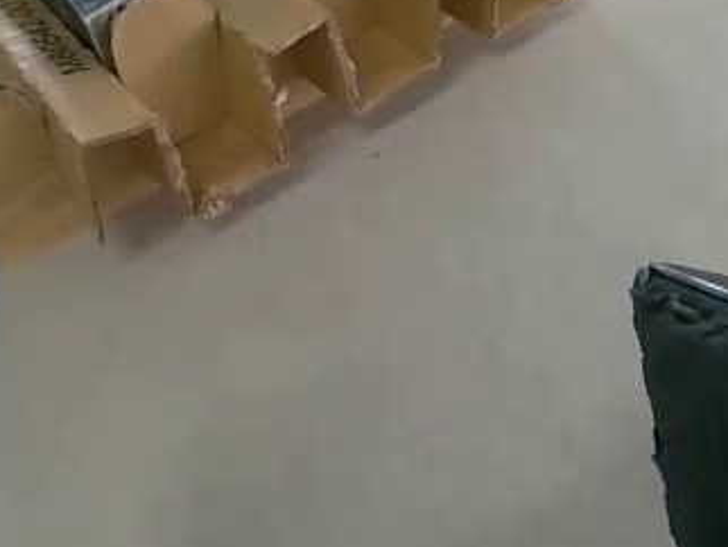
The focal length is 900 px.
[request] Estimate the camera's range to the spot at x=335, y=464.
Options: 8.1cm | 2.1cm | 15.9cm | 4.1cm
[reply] 15.9cm
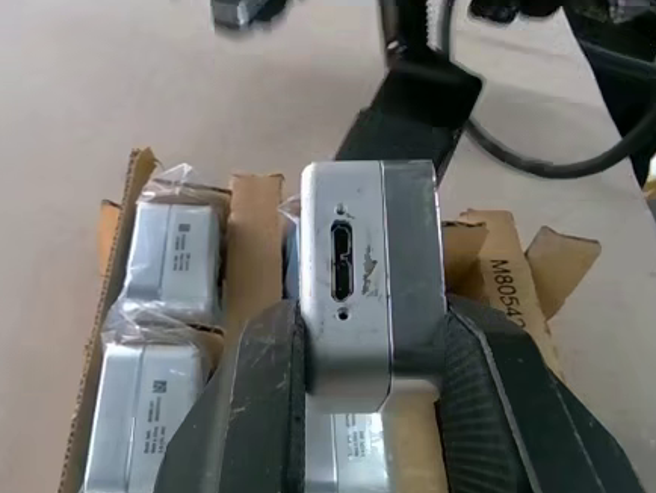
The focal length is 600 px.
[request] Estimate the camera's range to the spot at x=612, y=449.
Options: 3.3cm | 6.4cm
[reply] 6.4cm
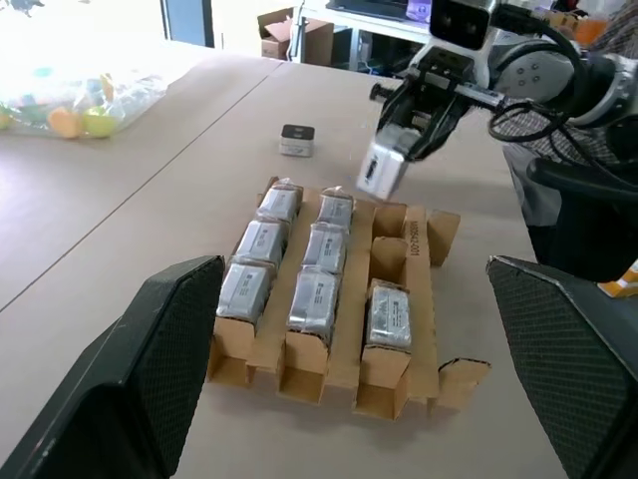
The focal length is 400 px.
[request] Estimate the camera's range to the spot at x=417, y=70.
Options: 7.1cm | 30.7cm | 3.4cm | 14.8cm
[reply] 30.7cm
